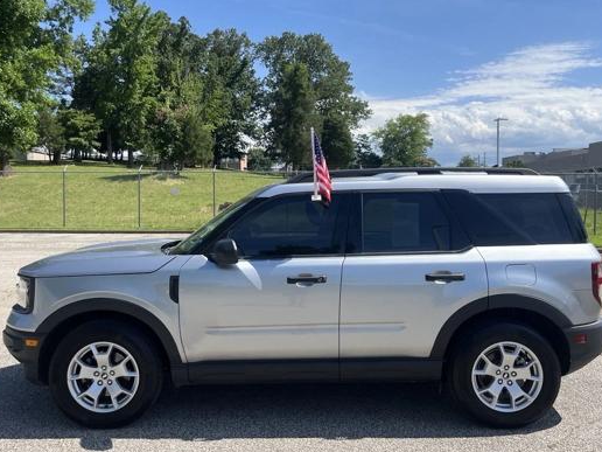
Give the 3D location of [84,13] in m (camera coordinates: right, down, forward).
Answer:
(-12.94, -12.69, 36.64)

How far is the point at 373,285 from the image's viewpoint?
4280mm

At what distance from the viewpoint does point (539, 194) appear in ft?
15.1

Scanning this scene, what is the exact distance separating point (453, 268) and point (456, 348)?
1.91ft

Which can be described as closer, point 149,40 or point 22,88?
point 22,88

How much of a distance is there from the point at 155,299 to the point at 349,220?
1.49m

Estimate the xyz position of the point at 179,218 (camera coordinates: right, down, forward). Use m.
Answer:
(-5.08, -0.29, 25.58)

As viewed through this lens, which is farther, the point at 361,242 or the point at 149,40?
the point at 149,40

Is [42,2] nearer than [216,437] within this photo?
No

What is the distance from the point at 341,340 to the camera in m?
4.31

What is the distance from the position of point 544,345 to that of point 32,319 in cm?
362

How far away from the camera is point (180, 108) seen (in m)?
44.7

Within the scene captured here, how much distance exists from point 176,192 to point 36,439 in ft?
71.8

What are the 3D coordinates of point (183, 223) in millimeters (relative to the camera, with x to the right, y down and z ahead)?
(-4676, -94, 24500)

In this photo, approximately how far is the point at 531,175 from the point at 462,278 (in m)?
1.13

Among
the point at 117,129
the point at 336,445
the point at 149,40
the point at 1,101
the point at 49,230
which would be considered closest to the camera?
the point at 336,445

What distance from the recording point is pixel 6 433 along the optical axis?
428 cm

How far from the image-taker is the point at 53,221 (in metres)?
25.1

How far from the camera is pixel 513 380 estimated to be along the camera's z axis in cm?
438

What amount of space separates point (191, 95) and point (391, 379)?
4525cm

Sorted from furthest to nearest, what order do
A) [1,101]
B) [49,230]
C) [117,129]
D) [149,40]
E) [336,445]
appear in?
1. [117,129]
2. [149,40]
3. [1,101]
4. [49,230]
5. [336,445]

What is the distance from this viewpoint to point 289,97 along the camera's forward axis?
7515cm

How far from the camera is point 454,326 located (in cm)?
433
